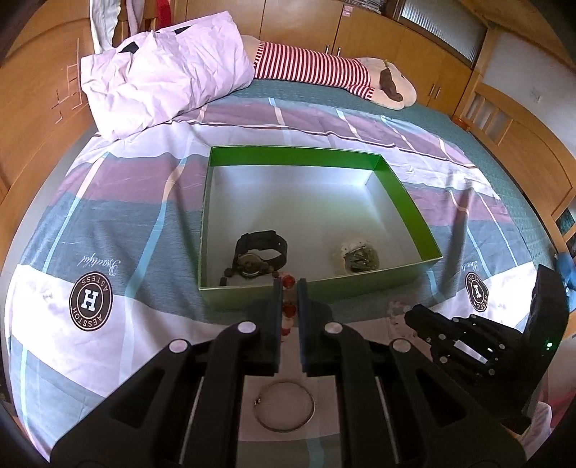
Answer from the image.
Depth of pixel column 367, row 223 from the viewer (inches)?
Approximately 13 in.

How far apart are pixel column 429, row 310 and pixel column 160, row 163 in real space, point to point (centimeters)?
Approximately 45 cm.

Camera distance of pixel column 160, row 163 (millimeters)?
Approximately 343 mm.

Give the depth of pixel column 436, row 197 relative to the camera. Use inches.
Approximately 17 in.

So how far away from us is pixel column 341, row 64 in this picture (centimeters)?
Approximately 75 cm.

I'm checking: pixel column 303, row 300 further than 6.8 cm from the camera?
Yes.

